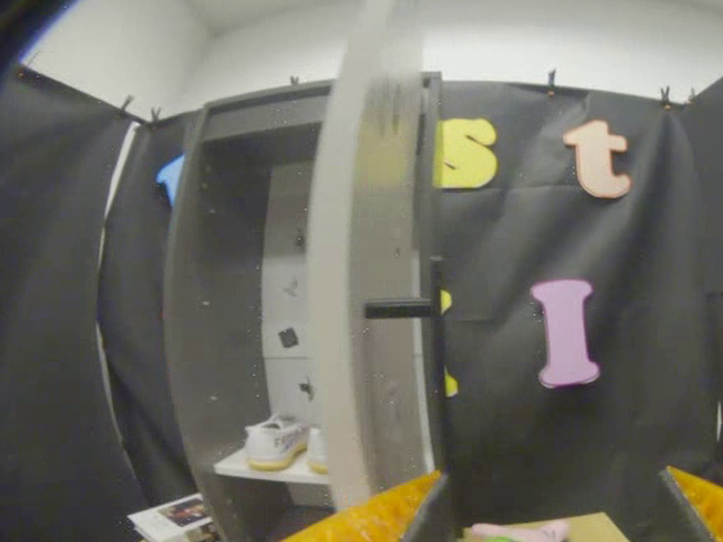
The camera is separated from the grey shoe cabinet at (x=224, y=285) by 0.72 m.
In this photo, of the white shelf at (x=266, y=470) and the surface at (x=704, y=119), the one closer to the camera is the white shelf at (x=266, y=470).
The dark handle at (x=402, y=308) appears at a camera distance of 0.18 m.
From the lens, the surface at (x=708, y=171) is about 0.84 m away.
In the depth comparison of the surface at (x=327, y=202) and the surface at (x=646, y=187), the closer one is the surface at (x=327, y=202).
From where the picture was taken, the surface at (x=306, y=489) is about 0.77 m away.
Looking through the camera, the surface at (x=462, y=234) is about 1.05 m away.
In camera coordinates, the surface at (x=219, y=213) has a depth of 0.70 m.
